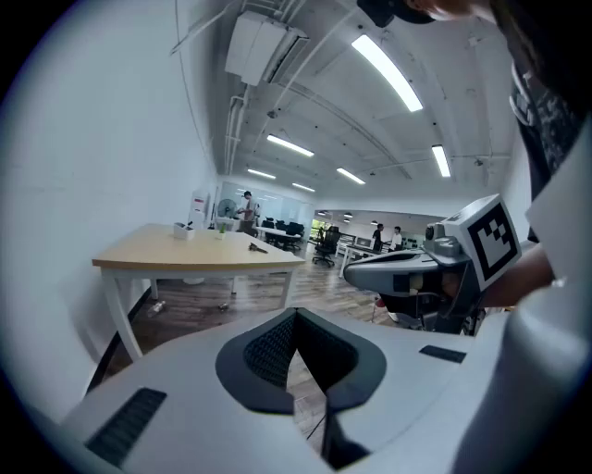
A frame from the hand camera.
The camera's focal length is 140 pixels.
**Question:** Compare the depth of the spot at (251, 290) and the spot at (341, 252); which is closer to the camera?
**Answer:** spot at (251, 290)

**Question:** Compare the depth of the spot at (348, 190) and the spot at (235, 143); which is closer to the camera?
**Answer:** spot at (235, 143)

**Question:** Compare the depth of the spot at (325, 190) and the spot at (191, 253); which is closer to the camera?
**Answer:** spot at (191, 253)

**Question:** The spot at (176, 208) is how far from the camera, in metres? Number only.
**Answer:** 1.71

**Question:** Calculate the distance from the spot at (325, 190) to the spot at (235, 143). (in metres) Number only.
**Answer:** 4.32

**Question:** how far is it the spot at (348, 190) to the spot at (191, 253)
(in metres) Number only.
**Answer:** 6.11

